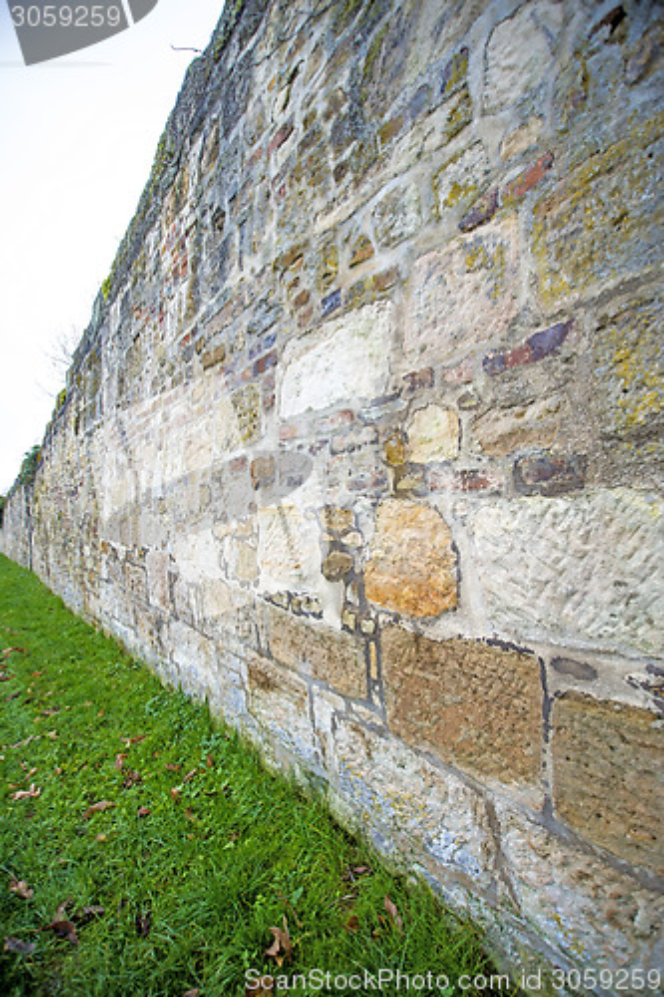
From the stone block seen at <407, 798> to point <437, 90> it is 1.372 m.
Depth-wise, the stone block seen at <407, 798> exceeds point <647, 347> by 0.339 m.
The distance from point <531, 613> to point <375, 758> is 0.525 m.
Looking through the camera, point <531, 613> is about 0.875 m away.
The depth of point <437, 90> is 0.992 m.
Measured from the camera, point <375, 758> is 1.160 m away.
